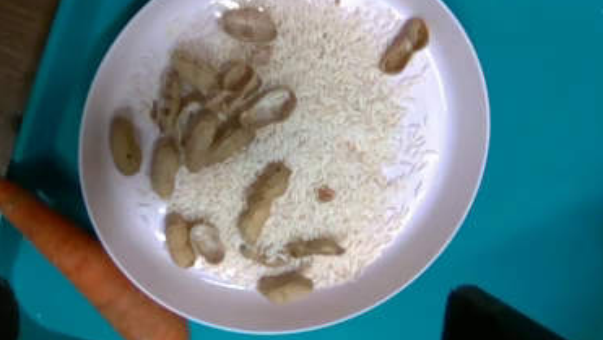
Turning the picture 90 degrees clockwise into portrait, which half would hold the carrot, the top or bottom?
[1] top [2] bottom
1
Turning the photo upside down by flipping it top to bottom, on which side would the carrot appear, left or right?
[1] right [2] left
2
